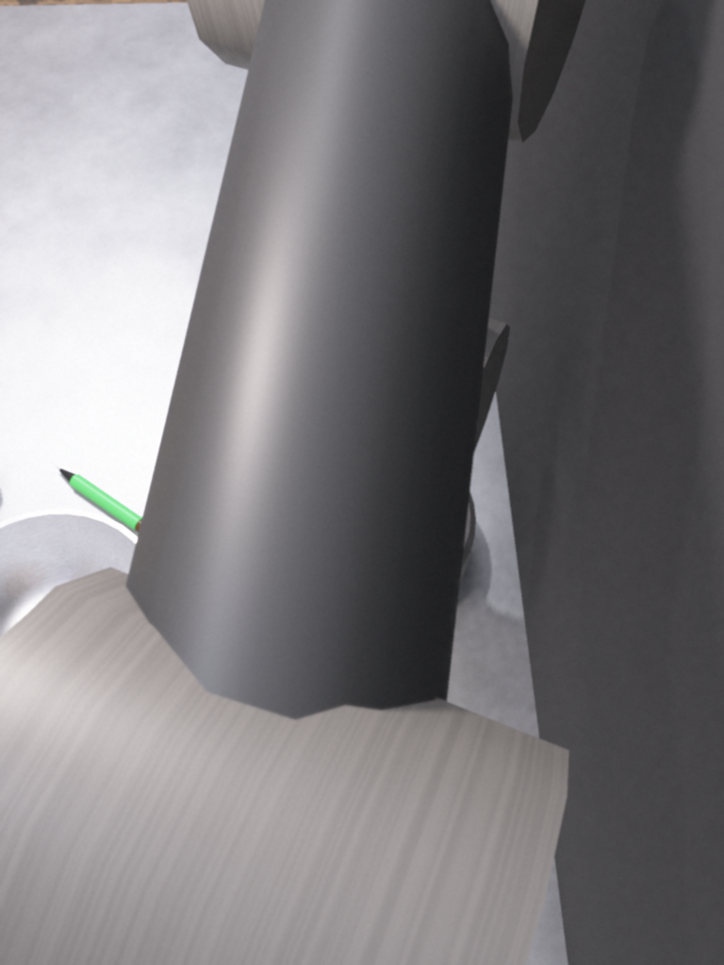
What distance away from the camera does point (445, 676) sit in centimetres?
20.5

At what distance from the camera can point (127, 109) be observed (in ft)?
2.766

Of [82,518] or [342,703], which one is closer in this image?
[342,703]

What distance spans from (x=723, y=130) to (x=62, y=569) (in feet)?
1.537

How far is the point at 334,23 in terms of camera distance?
23.1 cm

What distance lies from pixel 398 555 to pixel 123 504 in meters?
0.462

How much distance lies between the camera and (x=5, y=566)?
22.56 inches

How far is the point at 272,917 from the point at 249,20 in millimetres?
255

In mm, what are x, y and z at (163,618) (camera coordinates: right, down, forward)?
(-40, 28, 184)

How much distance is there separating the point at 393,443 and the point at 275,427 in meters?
0.026

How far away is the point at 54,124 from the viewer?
832 mm

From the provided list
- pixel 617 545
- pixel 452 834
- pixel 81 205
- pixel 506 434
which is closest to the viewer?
pixel 452 834

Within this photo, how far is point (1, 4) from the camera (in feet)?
6.932

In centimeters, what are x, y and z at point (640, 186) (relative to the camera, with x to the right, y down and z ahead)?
(10.3, -11.0, 33.5)

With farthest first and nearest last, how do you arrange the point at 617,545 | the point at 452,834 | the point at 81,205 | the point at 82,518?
the point at 81,205
the point at 82,518
the point at 617,545
the point at 452,834

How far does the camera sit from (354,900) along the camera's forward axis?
149 millimetres

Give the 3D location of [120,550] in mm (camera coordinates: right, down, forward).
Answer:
(-152, 43, 571)

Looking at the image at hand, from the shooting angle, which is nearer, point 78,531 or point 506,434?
point 78,531

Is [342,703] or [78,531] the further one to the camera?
[78,531]

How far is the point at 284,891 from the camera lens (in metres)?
0.150

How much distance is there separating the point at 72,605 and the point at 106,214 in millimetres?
660

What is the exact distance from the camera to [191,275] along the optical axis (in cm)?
73.7

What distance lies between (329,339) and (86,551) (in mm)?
425
